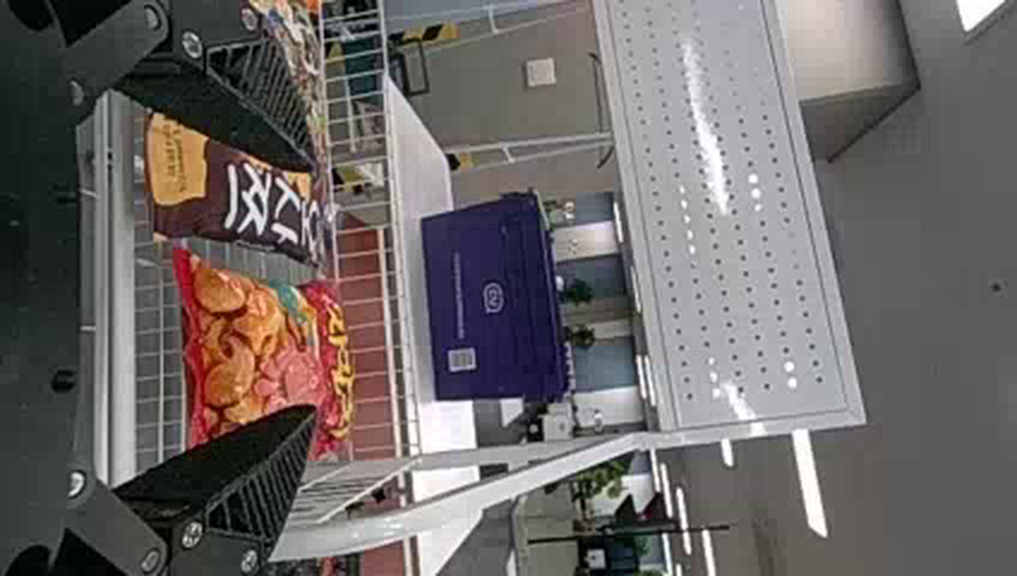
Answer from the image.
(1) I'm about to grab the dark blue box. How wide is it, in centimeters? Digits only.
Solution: 33.4
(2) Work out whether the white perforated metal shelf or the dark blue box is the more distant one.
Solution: dark blue box
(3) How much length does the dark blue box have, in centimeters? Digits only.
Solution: 49.7
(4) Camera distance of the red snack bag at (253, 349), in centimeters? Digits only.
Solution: 35.2
